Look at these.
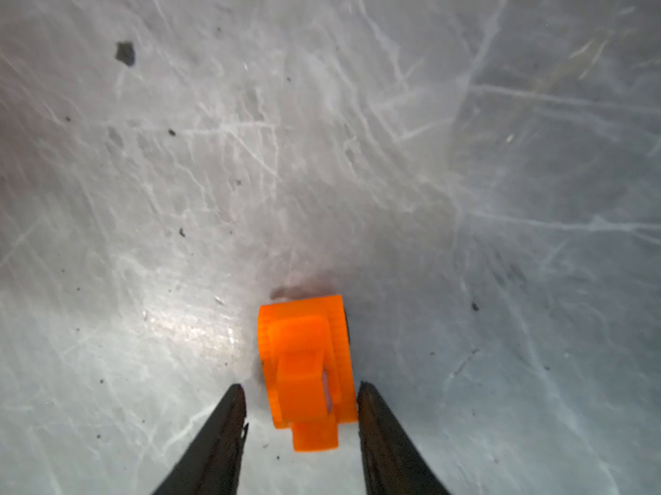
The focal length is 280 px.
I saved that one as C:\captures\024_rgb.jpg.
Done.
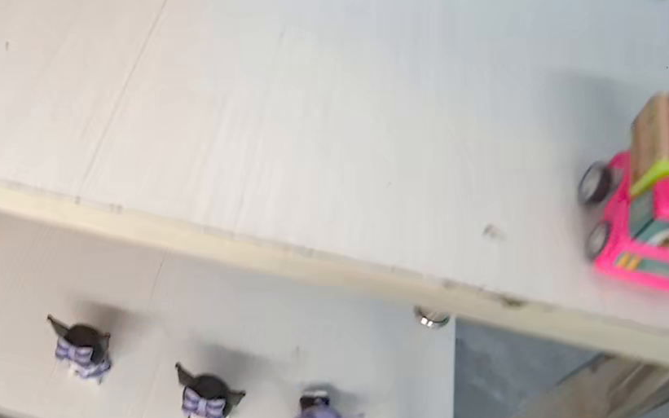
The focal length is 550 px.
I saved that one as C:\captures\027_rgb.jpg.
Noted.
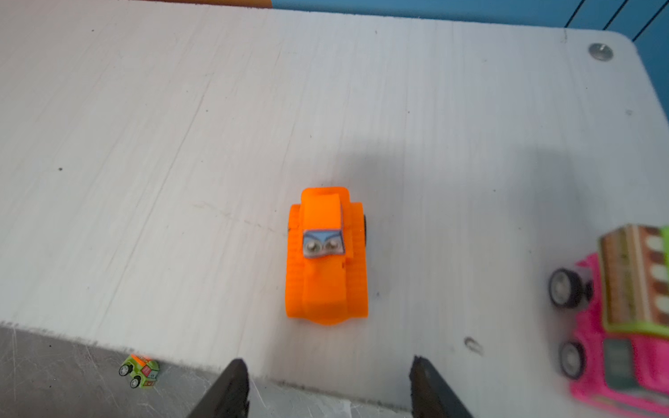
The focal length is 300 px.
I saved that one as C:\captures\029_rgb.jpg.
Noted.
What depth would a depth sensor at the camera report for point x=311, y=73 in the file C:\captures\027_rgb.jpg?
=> About 23.4 centimetres.
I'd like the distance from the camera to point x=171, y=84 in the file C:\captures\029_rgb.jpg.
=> About 16.9 centimetres.
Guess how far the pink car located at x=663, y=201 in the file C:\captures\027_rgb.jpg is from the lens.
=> 18.5 centimetres or so.
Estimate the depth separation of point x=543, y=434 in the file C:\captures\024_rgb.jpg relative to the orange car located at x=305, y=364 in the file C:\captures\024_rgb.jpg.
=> About 4.0 centimetres further away.
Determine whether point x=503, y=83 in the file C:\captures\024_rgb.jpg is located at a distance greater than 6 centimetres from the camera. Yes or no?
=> yes
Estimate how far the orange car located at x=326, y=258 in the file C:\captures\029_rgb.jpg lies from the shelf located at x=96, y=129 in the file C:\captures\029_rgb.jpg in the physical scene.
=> My estimate is 14.8 centimetres.
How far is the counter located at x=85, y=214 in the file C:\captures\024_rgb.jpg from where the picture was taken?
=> The depth is 9.3 centimetres.
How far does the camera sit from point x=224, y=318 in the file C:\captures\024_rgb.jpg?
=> Close to 10.2 centimetres.
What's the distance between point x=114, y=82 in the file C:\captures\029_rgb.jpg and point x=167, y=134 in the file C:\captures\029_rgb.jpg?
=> Close to 5.6 centimetres.
